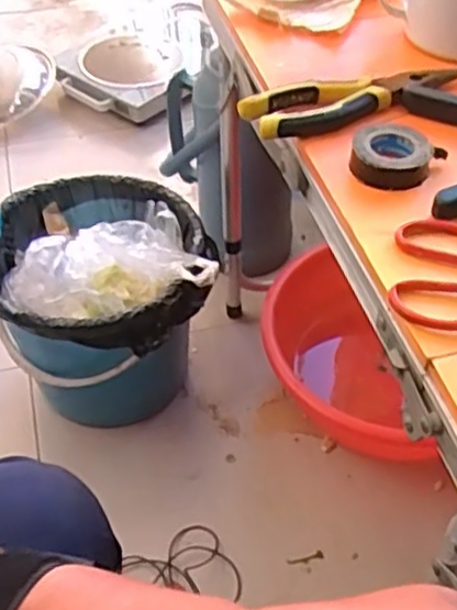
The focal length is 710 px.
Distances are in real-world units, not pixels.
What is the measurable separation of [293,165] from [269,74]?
0.358ft

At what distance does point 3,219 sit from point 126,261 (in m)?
0.204

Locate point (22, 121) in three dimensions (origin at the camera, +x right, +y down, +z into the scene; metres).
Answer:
(-0.426, -0.379, 1.532)

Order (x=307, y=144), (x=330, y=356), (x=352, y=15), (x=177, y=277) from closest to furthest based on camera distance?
(x=307, y=144) < (x=352, y=15) < (x=177, y=277) < (x=330, y=356)

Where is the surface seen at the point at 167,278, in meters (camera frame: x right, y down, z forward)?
(-0.072, -0.030, 0.855)

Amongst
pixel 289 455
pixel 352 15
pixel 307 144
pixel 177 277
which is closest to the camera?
pixel 307 144

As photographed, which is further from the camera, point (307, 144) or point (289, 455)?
point (289, 455)

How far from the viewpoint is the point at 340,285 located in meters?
1.077

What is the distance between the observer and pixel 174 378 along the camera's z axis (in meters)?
1.017

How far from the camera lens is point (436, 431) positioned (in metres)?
0.381

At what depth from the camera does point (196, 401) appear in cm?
104.3

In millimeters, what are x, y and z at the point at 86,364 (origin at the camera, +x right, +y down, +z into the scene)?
(-171, 73, 868)

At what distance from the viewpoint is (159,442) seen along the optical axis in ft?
3.254

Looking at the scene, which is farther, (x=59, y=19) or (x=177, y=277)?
(x=59, y=19)

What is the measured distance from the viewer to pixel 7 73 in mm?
1496

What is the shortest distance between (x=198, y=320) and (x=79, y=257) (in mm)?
300

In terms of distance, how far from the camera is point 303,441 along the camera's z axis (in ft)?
3.212

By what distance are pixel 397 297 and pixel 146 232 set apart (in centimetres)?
55.0

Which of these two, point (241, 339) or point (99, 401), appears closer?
point (99, 401)

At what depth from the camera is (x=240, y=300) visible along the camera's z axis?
3.721 ft

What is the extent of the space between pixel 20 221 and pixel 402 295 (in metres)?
0.697

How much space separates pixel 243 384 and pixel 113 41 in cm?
91.7

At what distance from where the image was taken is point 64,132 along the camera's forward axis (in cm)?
154.1
